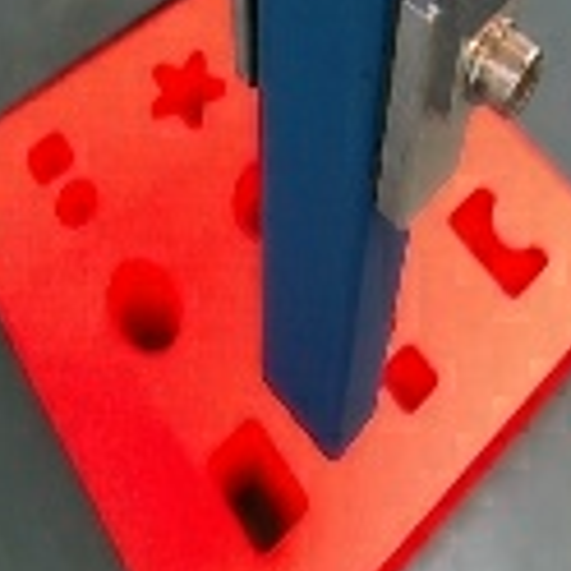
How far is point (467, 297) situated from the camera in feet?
1.012

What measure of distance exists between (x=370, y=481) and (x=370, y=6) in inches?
7.21

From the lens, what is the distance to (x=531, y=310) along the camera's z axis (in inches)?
12.06

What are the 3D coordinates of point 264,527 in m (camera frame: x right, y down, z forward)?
(-0.009, 0.077, 0.308)

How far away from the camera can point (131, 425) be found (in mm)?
281

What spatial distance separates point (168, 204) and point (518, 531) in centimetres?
19.0

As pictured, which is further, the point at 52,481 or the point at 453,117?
the point at 52,481

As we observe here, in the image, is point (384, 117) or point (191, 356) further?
point (191, 356)

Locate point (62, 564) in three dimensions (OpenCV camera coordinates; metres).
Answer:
(-0.095, 0.089, 0.309)

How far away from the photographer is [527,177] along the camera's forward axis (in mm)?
335

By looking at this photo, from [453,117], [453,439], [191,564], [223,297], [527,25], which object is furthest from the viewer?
[527,25]

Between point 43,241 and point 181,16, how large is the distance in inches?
4.69

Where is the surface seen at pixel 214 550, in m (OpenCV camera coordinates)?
(-0.026, 0.072, 0.263)

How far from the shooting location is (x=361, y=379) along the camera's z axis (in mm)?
192

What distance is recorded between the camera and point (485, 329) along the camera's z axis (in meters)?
0.302

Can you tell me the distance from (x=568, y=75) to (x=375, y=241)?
1.084 feet

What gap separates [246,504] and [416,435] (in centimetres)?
7.9

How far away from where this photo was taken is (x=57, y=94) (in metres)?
0.349

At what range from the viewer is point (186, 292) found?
0.306 m

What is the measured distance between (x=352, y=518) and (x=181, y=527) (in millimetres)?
63

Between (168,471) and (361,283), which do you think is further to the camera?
(168,471)

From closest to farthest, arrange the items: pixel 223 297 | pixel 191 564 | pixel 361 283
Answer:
1. pixel 361 283
2. pixel 191 564
3. pixel 223 297

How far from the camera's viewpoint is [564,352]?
0.979 ft
